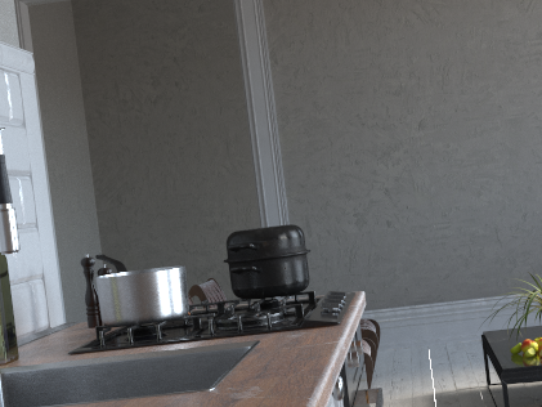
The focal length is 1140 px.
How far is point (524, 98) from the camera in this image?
7798 mm

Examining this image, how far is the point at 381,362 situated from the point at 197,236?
11.4 feet

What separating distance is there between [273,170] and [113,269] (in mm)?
3084

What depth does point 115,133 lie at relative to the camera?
10548mm

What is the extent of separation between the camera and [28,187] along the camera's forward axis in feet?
8.66

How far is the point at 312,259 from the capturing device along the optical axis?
26.2ft

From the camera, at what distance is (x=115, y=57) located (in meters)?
10.5

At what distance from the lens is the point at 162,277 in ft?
7.07

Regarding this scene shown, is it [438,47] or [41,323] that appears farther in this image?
[438,47]

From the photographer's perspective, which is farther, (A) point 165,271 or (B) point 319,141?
(B) point 319,141

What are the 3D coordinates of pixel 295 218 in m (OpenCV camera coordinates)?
(0.17, 0.10, 8.00)

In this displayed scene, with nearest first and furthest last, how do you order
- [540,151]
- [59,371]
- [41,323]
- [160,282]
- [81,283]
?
[59,371] → [160,282] → [41,323] → [540,151] → [81,283]

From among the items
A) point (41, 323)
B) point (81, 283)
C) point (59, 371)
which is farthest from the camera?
point (81, 283)

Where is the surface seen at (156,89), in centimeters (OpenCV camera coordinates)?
(-105, -104, 1050)

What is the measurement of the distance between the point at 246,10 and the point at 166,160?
110 inches

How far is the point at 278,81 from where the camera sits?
26.3ft

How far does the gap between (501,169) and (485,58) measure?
77cm

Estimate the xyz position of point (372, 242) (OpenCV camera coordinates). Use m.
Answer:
(0.71, 0.27, 7.93)

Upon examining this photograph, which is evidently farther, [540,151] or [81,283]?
[81,283]

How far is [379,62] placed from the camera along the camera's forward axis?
312 inches

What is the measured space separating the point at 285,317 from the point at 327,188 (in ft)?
18.8

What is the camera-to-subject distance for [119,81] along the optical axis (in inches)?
415

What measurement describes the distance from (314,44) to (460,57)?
101 cm
